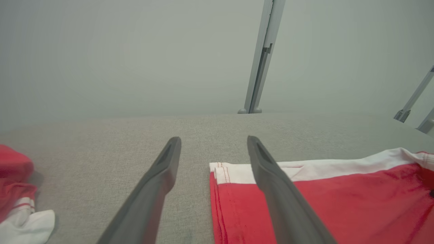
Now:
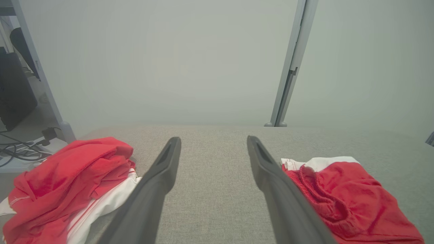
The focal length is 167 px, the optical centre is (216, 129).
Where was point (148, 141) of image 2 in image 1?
[73, 144]
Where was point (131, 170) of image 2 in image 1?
[23, 201]
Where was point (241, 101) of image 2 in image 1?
[211, 84]
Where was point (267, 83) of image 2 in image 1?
[238, 63]
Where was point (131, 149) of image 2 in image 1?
[27, 164]
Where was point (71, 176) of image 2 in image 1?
out of view
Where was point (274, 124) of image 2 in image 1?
[248, 110]
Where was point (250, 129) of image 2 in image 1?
[221, 118]
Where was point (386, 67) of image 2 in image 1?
[362, 45]
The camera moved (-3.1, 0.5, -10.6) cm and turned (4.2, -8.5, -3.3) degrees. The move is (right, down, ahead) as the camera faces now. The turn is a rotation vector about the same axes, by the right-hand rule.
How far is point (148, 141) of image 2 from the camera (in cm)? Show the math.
Match in image 1: (73, 144)
Lens distortion: too large to triangulate
Depth ≈ 40.9 cm
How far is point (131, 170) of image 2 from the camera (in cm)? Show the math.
Match in image 1: (23, 201)
Lens distortion: too large to triangulate
Depth ≈ 28.7 cm
